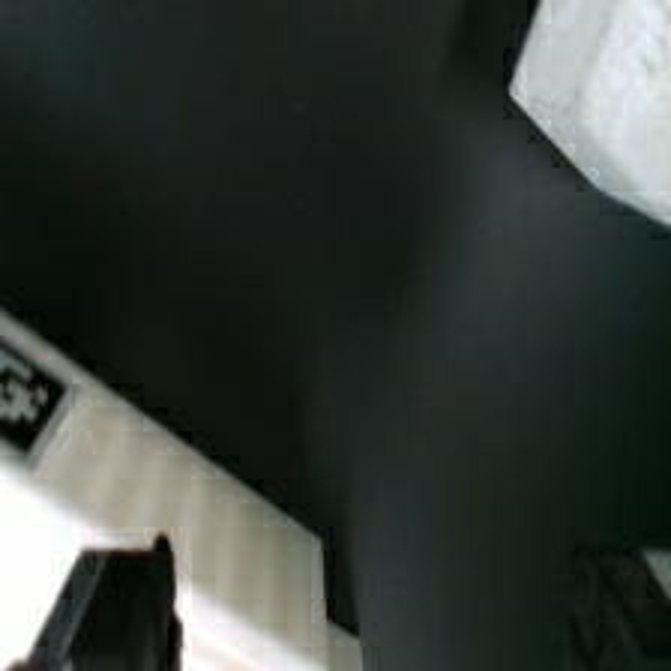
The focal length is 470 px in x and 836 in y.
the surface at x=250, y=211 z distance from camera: 12.3 cm.
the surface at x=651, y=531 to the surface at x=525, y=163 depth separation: 3.0 cm.
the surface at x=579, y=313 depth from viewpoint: 13.9 cm.
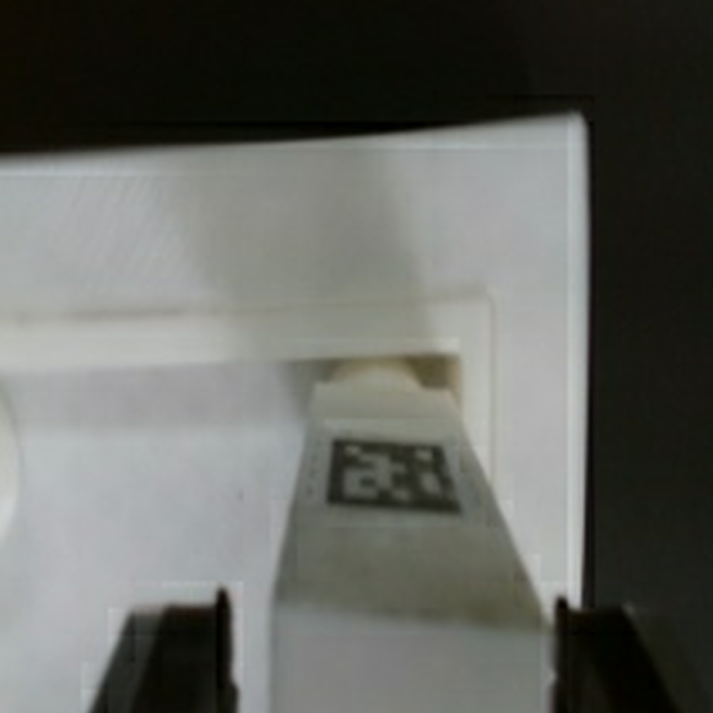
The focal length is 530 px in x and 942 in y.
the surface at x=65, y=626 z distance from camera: 15.4 cm.
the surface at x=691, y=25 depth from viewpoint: 13.8 cm.
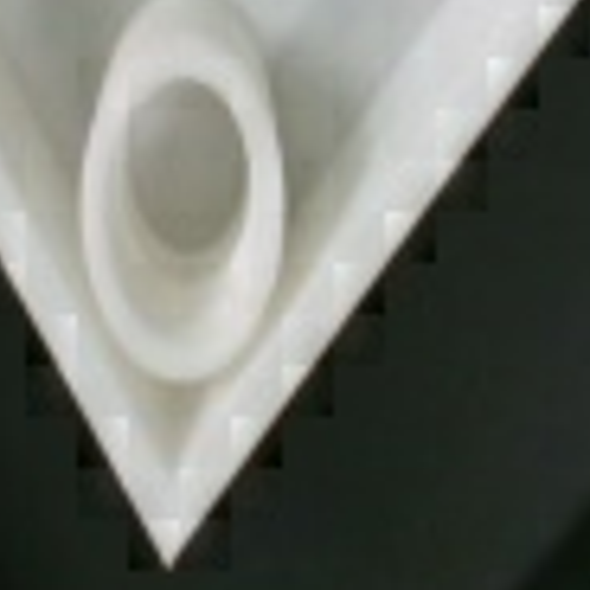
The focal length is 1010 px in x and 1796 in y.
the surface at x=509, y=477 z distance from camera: 20.5 cm.
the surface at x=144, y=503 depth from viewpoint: 17.7 cm.
